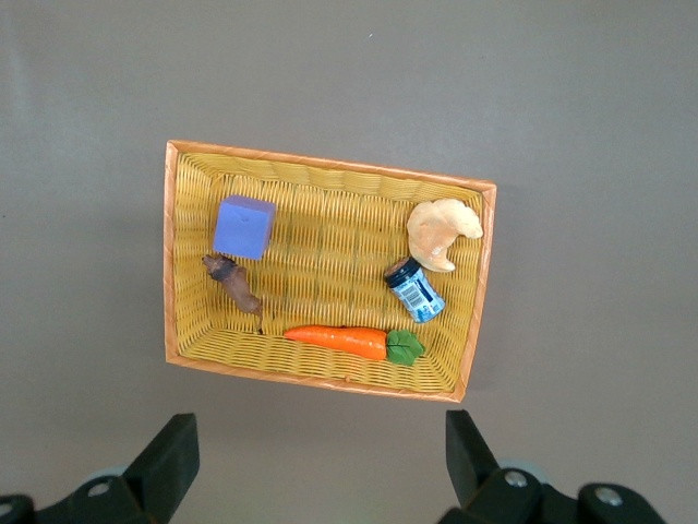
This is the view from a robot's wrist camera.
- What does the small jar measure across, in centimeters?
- Somewhere near 4.2 cm.
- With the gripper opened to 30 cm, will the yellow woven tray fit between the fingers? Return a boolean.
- False
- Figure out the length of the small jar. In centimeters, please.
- Maybe 8.6 cm.
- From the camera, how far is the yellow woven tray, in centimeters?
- Approximately 56.1 cm.
